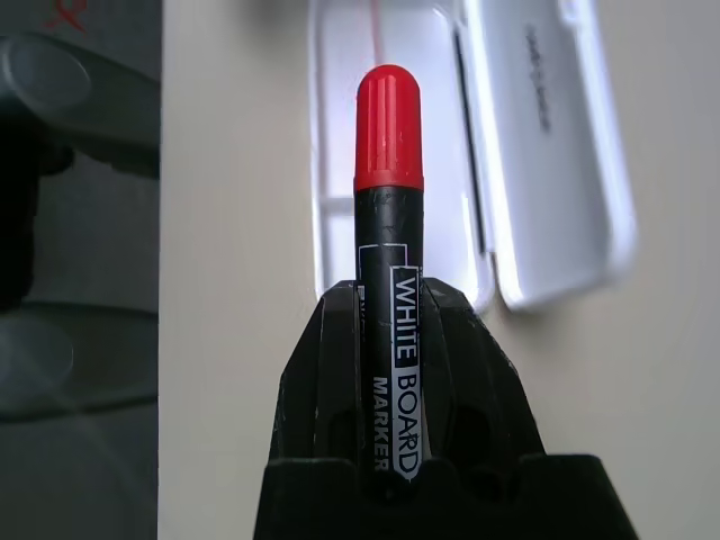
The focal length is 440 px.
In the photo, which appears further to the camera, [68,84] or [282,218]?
[68,84]

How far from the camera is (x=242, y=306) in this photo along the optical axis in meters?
0.223

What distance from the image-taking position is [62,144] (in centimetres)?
39.9

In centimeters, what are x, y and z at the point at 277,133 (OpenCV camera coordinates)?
(-4.2, -7.6, 24.5)

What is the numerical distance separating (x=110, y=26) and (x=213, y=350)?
1.252 meters

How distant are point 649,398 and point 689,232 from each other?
95 mm

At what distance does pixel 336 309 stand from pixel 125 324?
13.61 inches

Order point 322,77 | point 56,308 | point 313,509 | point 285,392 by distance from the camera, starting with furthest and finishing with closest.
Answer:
1. point 56,308
2. point 322,77
3. point 285,392
4. point 313,509

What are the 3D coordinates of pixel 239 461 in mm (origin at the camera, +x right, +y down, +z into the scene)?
(-53, 90, 207)

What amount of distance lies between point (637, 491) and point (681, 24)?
0.899 ft

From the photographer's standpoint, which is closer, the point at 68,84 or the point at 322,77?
the point at 322,77

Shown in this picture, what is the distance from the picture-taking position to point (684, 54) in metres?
0.266

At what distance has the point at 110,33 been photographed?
1.119 m

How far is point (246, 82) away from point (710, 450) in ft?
1.011

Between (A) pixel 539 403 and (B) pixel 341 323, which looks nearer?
(B) pixel 341 323

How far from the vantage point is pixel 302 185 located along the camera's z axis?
23.9 cm

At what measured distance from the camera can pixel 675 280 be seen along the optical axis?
0.235 m

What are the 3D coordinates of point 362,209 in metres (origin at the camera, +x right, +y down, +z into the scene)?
(0.003, -0.015, 0.111)

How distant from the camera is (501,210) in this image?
0.219 metres

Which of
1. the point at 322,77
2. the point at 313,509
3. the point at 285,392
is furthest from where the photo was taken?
the point at 322,77

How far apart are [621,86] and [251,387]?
0.889ft

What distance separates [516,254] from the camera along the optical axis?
0.206 m

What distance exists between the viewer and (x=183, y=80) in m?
0.248
